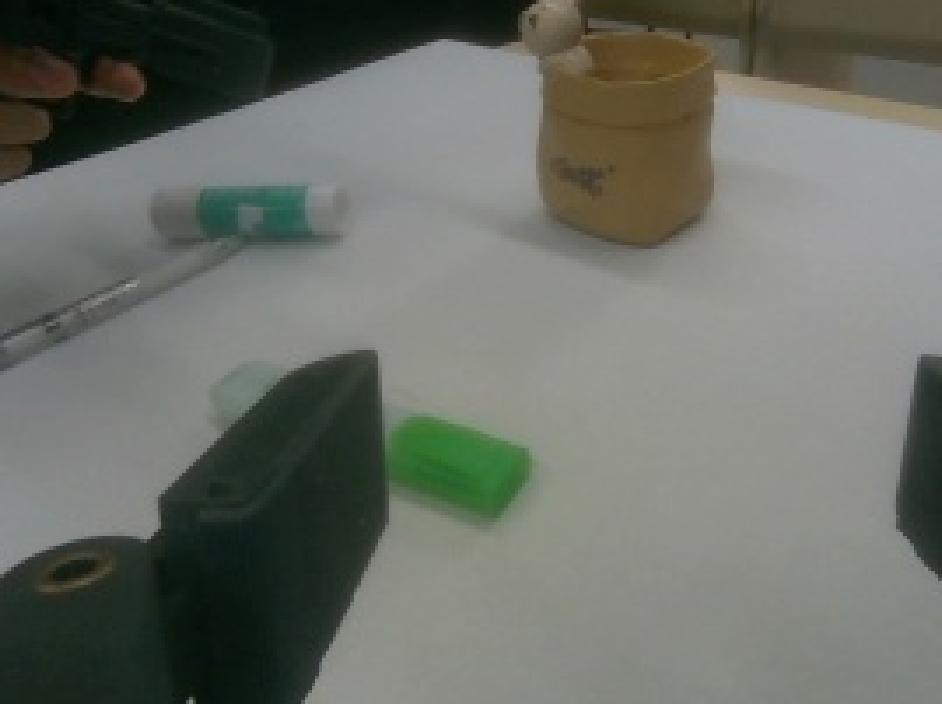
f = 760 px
Give me the width of the tan pouch-shaped cup, please. In centimetres, please. Format: JSON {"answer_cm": 7.6}
What's the length of the vector from the pen located at (96, 306) to the tan pouch-shaped cup located at (628, 113) (centimetres)? Format: JSON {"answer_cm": 24.6}
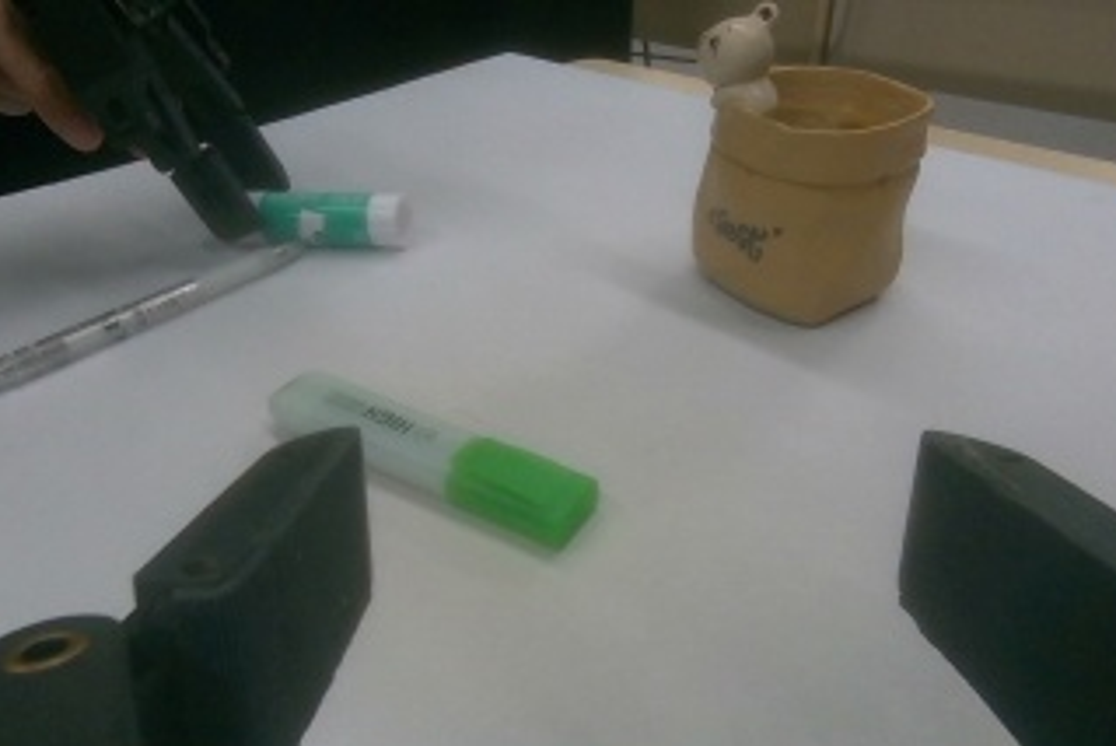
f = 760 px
What's the length of the vector from the tan pouch-shaped cup located at (809, 166) to the translucent green highlighter located at (481, 474) (centimetres)? Format: JSON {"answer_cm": 15.4}
